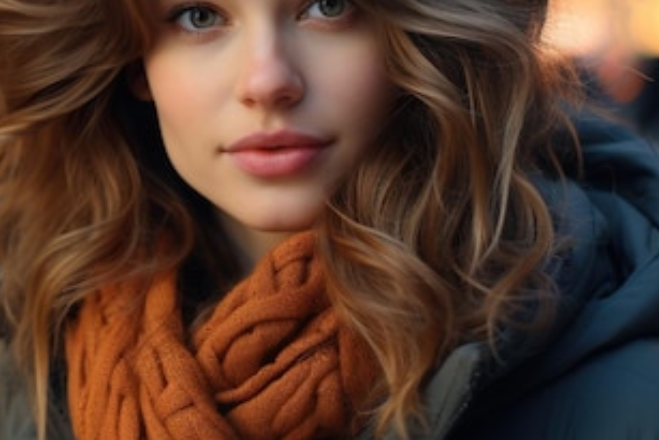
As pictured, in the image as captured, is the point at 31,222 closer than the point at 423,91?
No

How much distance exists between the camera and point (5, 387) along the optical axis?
2.63 m

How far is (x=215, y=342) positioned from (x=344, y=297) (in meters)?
0.18

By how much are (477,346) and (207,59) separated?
54cm

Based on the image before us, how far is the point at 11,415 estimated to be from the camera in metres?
2.56

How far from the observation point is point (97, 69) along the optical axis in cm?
252

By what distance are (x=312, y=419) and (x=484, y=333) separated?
0.24 m

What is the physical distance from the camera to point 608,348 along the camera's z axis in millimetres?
2175

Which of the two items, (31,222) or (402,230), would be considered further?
(31,222)

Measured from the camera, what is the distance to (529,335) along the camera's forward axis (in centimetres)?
210

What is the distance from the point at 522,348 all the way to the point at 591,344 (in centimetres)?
10

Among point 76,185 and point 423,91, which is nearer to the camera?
point 423,91

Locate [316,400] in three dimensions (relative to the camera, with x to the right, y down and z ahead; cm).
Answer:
(-2, 22, 223)

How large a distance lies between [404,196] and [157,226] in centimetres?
51

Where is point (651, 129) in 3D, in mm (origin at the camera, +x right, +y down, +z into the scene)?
(4472, -1259, 25164)

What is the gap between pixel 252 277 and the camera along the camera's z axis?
2313mm

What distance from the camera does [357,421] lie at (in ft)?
7.39

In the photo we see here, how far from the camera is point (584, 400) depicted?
2.14 metres

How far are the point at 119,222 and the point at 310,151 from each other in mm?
455

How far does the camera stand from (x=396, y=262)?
221cm

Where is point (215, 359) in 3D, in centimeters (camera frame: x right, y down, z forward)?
(-14, 18, 228)
